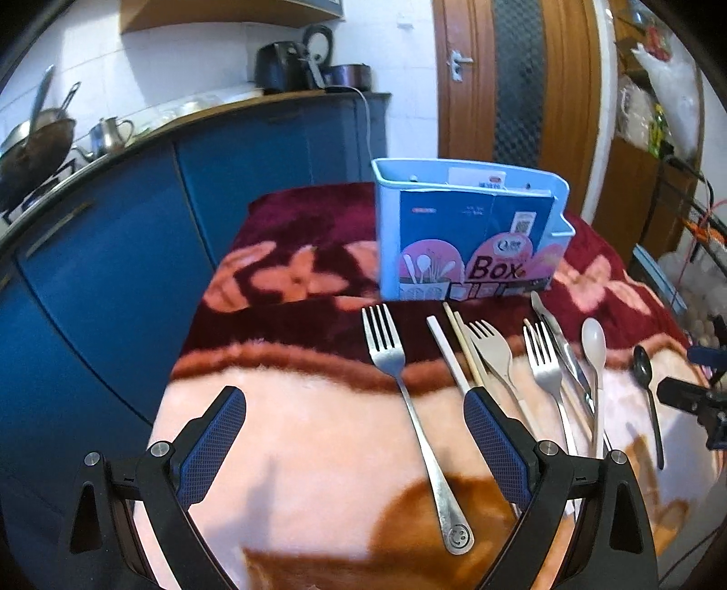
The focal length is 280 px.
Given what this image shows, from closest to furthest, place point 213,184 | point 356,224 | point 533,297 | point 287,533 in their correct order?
point 287,533 → point 533,297 → point 356,224 → point 213,184

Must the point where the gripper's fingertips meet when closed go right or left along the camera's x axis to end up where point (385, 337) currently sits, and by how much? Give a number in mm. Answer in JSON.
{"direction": "right", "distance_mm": 21}

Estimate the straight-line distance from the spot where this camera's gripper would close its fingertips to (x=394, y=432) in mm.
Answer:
54

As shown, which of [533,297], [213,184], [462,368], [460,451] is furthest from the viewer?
[213,184]

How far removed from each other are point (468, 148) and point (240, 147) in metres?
1.16

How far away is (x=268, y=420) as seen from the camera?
0.557 ft

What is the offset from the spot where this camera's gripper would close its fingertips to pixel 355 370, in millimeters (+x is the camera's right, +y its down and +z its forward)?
(-1, 7, 63)

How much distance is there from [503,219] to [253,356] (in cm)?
21.6

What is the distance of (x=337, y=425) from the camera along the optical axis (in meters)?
0.17

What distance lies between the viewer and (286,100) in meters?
0.63

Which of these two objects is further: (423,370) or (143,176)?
(143,176)

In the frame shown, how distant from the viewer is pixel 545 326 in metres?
0.19

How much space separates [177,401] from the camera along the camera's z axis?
18.1 cm

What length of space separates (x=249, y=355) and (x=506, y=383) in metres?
0.19

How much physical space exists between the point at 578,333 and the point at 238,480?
0.29 meters

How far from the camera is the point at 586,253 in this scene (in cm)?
29.2

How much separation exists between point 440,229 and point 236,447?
0.668 ft

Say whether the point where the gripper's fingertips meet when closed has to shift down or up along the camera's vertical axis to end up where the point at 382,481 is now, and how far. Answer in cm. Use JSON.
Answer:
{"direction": "down", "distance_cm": 6.2}

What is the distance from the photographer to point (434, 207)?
175 millimetres

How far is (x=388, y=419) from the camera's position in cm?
16.5

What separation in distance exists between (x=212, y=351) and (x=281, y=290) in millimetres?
101

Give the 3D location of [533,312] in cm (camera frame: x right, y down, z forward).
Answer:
(16.2, 0.1, 22.1)

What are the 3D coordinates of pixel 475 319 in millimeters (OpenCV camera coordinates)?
(99, 8, 221)

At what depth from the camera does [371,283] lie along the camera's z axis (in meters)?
0.28

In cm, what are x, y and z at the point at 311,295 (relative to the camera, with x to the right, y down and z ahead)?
(-4.6, -1.5, 28.2)

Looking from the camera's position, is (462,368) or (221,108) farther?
(221,108)

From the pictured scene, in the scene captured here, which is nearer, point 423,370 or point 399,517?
point 399,517
